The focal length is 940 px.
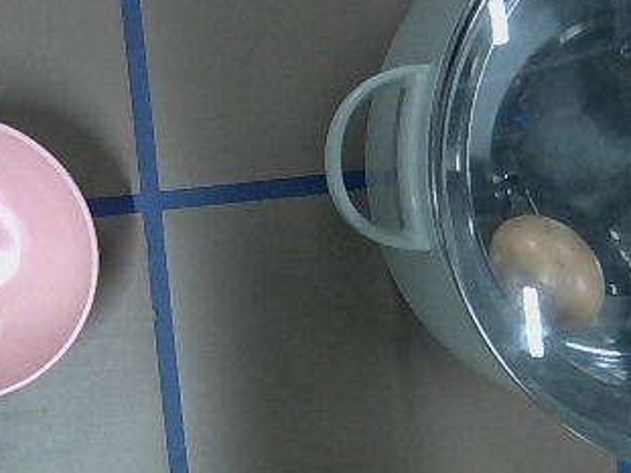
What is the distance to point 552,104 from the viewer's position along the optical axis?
466mm

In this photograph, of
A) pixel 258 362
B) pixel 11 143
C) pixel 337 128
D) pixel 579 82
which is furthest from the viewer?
pixel 258 362

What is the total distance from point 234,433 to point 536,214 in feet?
0.624

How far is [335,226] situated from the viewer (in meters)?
0.498

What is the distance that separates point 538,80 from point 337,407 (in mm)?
192

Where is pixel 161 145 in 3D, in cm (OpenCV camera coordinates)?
(-8.0, -4.7, 48.3)

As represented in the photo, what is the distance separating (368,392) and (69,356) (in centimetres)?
16.0

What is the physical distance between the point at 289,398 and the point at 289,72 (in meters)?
0.171

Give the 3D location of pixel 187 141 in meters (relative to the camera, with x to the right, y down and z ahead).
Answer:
(-0.066, -0.049, 0.485)

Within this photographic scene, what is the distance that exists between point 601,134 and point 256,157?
166 millimetres

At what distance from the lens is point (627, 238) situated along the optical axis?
47.0cm

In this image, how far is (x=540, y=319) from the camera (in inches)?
17.04

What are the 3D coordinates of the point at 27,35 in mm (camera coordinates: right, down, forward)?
(-147, -103, 471)

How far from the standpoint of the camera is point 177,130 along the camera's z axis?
0.484m

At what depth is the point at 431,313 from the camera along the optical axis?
434mm

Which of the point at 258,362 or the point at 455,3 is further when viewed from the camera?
the point at 258,362

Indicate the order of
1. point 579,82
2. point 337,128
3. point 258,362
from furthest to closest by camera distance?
point 258,362 > point 579,82 > point 337,128

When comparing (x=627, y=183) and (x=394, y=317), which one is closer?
(x=627, y=183)

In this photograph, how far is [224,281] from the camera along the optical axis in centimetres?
49.2

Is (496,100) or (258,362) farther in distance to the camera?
(258,362)

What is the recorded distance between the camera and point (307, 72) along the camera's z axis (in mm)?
490

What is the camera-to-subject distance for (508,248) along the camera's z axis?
43.6 cm

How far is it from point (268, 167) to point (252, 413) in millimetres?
131
